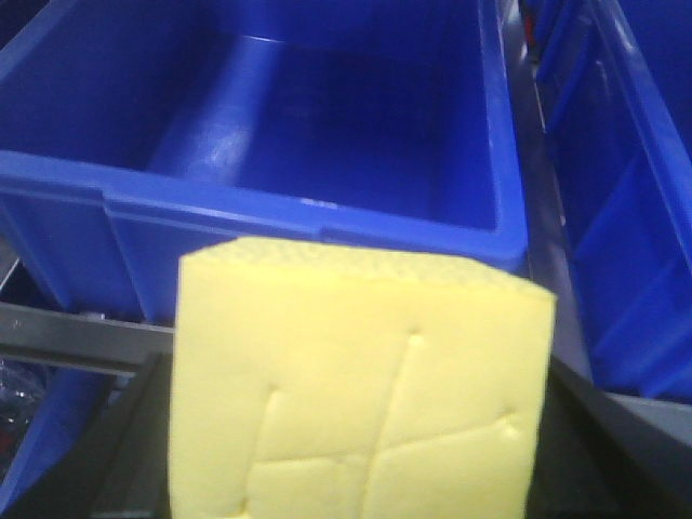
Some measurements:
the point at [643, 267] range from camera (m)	0.369
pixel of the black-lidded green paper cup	no black-lidded green paper cup in view
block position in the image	[357, 357]
